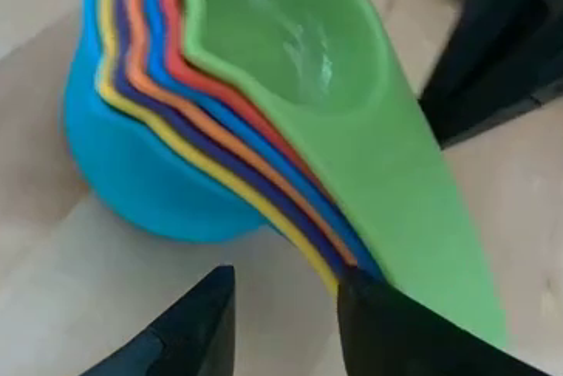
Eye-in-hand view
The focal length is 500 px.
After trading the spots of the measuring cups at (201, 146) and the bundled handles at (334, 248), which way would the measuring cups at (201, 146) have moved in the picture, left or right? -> right
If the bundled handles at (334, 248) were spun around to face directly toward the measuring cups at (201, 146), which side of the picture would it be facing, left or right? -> left
